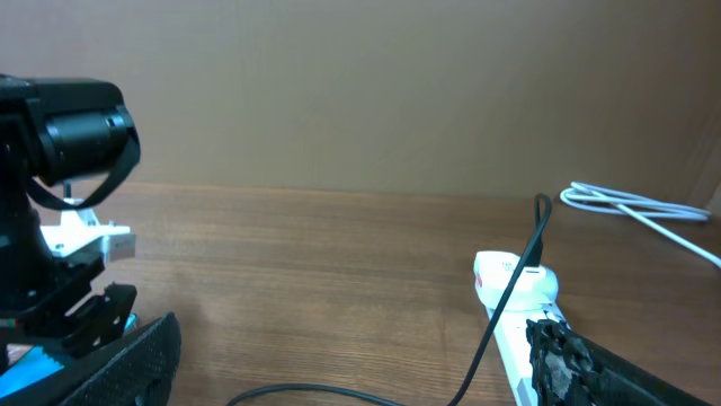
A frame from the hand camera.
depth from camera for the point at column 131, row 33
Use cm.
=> Around 56.6 centimeters.
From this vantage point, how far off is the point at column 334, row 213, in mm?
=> Its depth is about 569 millimeters.
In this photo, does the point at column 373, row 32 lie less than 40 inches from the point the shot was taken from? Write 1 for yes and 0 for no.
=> 1
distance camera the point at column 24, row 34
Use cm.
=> Maybe 57.8 centimeters.
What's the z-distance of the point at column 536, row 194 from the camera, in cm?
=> It's roughly 63.8 centimeters from the lens.
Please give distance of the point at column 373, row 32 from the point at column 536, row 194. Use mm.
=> That's roughly 389 millimeters.
